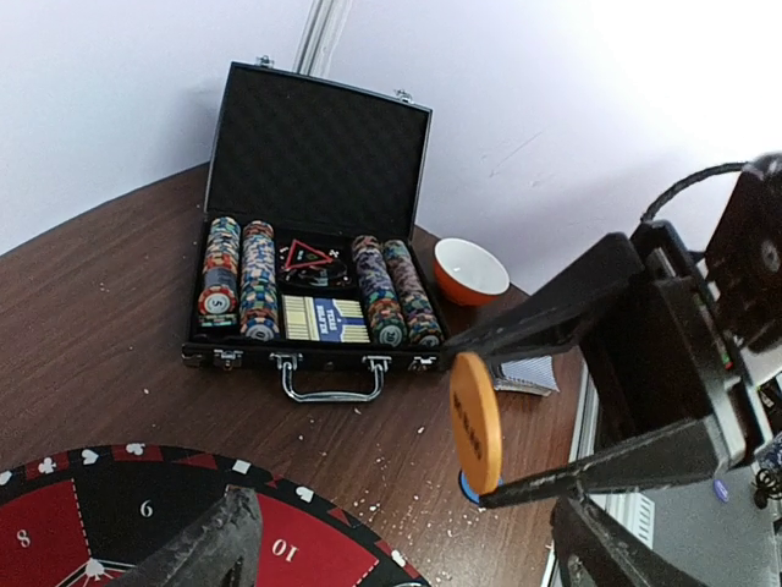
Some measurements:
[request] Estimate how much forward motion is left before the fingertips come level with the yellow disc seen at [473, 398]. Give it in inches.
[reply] 1.5 in
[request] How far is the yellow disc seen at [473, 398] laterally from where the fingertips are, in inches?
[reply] 0.8 in to the right
